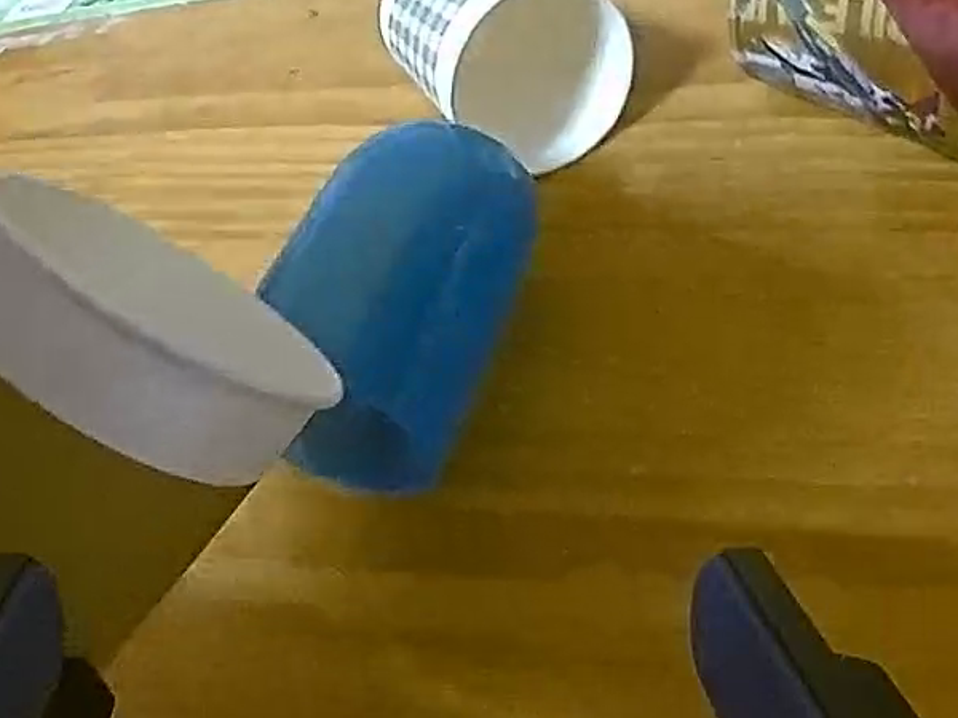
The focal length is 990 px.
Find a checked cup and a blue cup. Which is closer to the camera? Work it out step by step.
Checked cup: at (511, 61), depth ≈ 31.6 cm
Blue cup: at (407, 308), depth ≈ 25.1 cm
Compare the depths: 25.1 < 31.6
Answer: blue cup
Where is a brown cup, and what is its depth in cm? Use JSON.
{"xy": [80, 436], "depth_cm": 13.5}
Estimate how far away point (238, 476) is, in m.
0.149
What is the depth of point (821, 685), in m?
0.085
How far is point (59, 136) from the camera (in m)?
0.466
